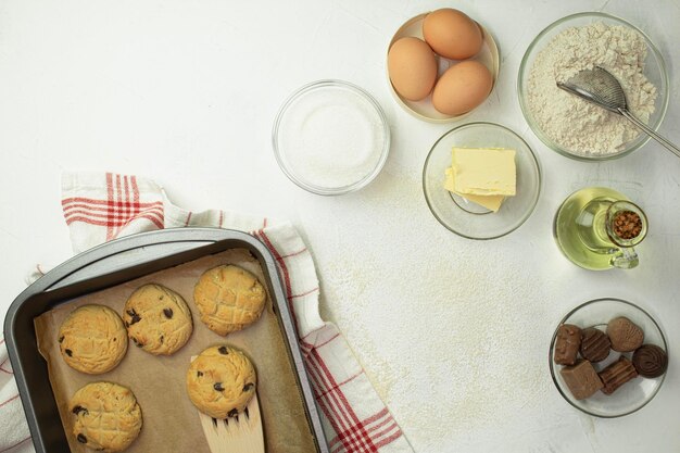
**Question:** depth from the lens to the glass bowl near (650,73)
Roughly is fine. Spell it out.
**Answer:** thirty-four inches

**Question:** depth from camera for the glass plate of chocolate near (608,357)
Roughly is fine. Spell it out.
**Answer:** thirty-four inches

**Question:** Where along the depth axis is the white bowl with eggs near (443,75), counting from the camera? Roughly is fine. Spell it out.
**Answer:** thirty-three inches

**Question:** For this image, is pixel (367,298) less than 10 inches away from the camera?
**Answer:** no

